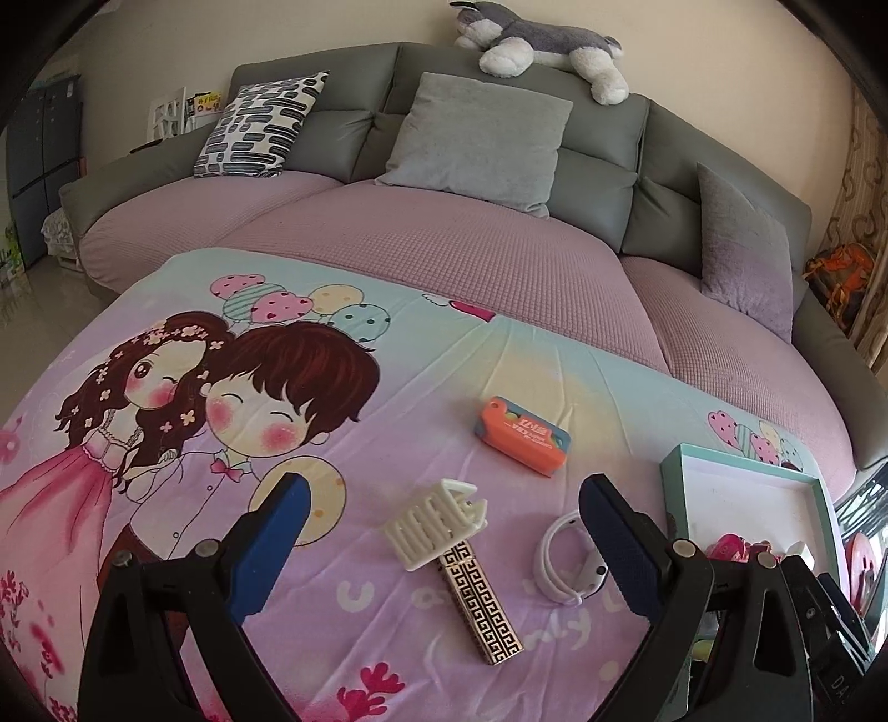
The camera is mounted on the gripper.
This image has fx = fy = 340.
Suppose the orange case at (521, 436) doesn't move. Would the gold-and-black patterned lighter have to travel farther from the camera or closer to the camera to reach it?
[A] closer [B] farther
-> [B] farther
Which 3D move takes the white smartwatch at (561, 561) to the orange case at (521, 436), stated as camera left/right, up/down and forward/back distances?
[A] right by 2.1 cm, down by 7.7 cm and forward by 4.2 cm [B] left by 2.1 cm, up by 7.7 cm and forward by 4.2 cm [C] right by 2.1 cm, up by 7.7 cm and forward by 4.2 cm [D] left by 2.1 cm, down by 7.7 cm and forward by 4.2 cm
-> [B] left by 2.1 cm, up by 7.7 cm and forward by 4.2 cm
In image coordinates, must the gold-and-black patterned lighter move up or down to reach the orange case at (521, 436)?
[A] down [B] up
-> [B] up
